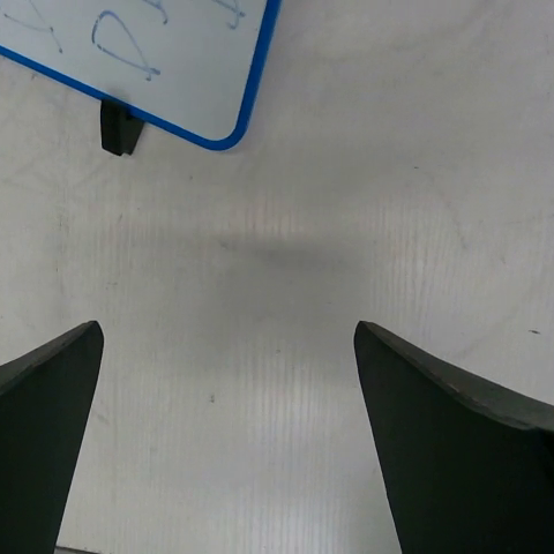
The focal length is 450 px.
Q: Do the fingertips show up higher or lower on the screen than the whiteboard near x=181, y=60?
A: lower
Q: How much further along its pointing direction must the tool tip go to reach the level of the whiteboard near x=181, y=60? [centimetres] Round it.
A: 14
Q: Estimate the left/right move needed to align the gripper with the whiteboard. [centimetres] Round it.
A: left by 2
